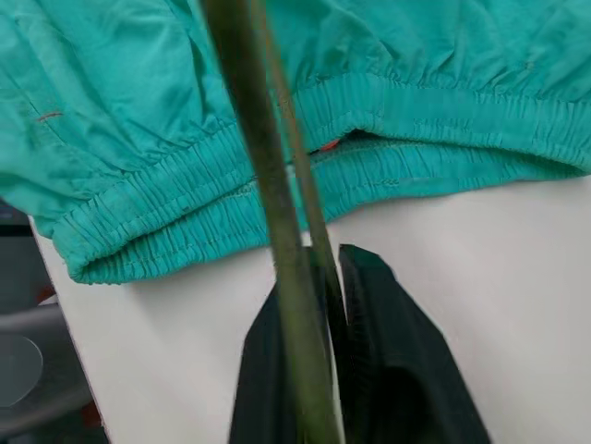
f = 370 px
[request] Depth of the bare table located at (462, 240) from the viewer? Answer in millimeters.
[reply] 153mm.
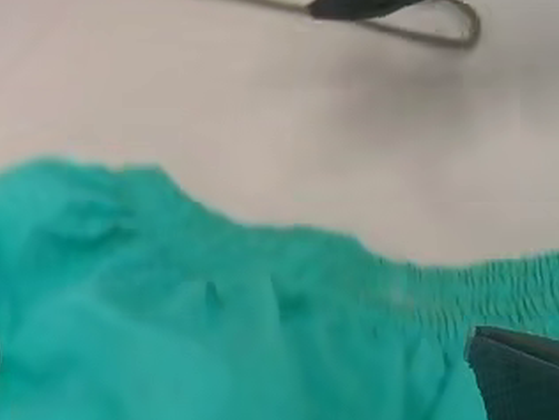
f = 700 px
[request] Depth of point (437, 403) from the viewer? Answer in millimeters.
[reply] 213mm.
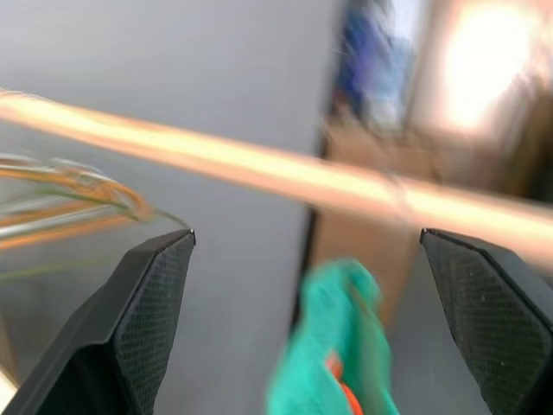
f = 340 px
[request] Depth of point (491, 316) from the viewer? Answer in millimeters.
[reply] 73mm.
